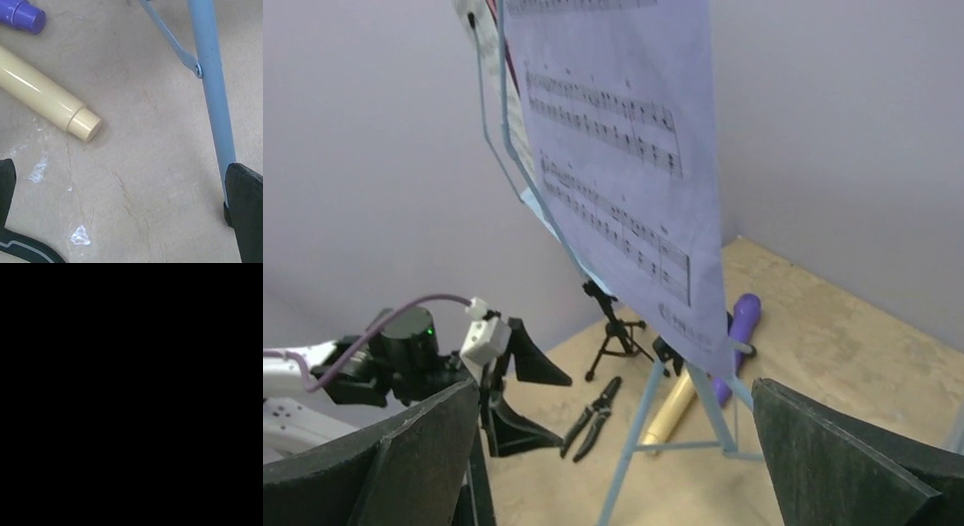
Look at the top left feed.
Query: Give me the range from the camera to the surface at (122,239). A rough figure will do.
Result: Looks like 31 centimeters.
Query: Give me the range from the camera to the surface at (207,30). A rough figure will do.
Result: Looks like 19 centimeters.
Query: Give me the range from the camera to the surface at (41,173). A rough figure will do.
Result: Looks like 33 centimeters.
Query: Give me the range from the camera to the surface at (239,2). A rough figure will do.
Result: Looks like 35 centimeters.
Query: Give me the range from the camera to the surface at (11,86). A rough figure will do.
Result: Looks like 32 centimeters.
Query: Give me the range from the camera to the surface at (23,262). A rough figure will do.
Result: Looks like 31 centimeters.
